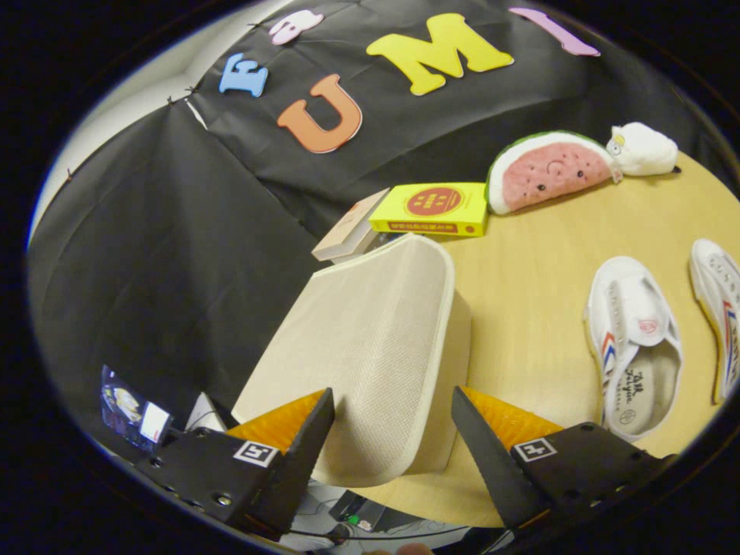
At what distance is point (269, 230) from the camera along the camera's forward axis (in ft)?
3.274

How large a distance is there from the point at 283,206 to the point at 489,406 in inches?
44.31

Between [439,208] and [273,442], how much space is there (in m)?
0.514

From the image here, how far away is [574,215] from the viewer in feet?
1.051

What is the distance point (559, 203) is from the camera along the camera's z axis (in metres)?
0.367

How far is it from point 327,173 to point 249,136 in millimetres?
450

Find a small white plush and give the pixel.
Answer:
[641, 149]

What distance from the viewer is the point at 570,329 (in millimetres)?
205

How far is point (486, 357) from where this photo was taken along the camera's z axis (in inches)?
10.20

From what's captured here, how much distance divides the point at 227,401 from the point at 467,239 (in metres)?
1.118

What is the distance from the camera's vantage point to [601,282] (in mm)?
195

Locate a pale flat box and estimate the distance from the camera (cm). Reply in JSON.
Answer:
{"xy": [348, 231], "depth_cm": 59.3}

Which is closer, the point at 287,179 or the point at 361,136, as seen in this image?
the point at 361,136

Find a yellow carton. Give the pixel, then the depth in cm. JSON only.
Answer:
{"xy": [431, 208], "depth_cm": 49.8}

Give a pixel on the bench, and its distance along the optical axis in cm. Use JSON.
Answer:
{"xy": [537, 308], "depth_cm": 25.7}

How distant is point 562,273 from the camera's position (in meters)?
0.265

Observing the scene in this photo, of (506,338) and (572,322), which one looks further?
(506,338)

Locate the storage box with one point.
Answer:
(375, 348)

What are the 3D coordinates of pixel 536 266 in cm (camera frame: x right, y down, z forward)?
(24.4, -2.0, 30.6)

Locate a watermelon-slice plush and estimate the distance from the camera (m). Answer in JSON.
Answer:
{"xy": [553, 170], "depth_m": 0.323}

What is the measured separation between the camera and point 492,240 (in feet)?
1.374

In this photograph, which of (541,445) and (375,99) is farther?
(375,99)

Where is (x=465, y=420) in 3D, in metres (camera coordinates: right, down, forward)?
(0.050, 0.091, 0.107)
